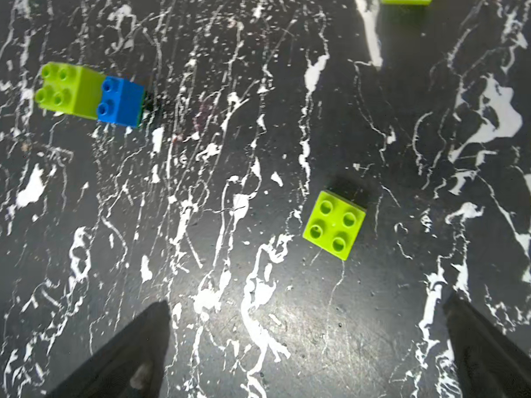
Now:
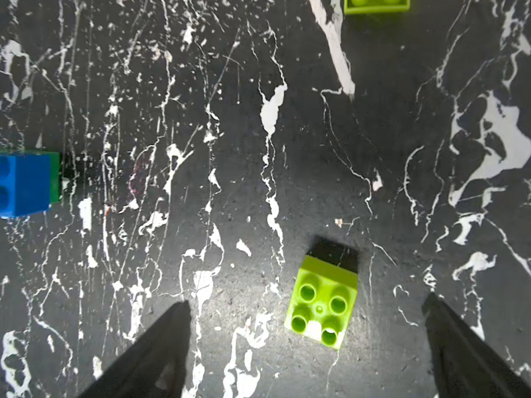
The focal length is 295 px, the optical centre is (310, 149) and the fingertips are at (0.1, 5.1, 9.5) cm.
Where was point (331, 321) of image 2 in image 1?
[342, 235]
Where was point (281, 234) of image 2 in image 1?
[309, 171]
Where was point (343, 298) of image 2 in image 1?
[353, 216]
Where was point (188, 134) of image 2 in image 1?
[246, 86]
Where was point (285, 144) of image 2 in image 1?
[322, 100]
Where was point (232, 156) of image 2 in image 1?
[278, 105]
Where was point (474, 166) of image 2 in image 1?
[472, 132]
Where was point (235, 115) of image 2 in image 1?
[285, 74]
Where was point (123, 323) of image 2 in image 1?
[171, 230]
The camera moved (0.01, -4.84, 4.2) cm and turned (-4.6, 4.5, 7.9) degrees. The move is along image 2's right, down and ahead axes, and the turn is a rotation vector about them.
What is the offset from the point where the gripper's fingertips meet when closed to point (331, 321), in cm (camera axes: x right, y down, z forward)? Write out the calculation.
In image 1: (342, 235)
Lens distortion: small
Without the rotation = (342, 235) rotated by (4.6, -4.5, -7.9) degrees = (328, 206)
Shift in y = 206 - 321 = -115 px
Pixels from centre = 206 - 149 = 57 px
Depth = (focal length * move down - pixels from centre * move ahead) / shift = (295 * (-4.84) - 57 * 4.2) / (-115) = (-1427.8 - 239.4) / (-115) = -1667.2 / (-115) = 14.5 cm
Right of the camera ~ 1.1 cm
Down from the camera ~ 7.9 cm
Offset = (right, down, depth) - fingertips = (1.1, 7.9, 14.5) - (0.1, 5.1, 9.5) = (1.0, 2.8, 5.0) cm
Would the fingertips close on that exact spot? no
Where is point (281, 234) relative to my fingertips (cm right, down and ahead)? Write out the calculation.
In image 1: (309, 171)
Lens distortion: small
Without the rotation = (309, 171) rotated by (4.6, -4.5, -7.9) degrees = (287, 149)
Shift in y = 149 - 234 = -85 px
Pixels from centre = 149 - 149 = 0 px
Depth = (focal length * move down - pixels from centre * move ahead) / shift = (295 * (-4.84) - 0 * 4.2) / (-85) = (-1427.8 - 0) / (-85) = -1427.8 / (-85) = 16.8 cm
Right of the camera ~ -1.6 cm
Down from the camera ~ 4.5 cm
Offset = (right, down, depth) - fingertips = (-1.6, 4.5, 16.8) - (0.1, 5.1, 9.5) = (-1.7, -0.6, 7.3) cm
Would the fingertips close on that exact spot? no
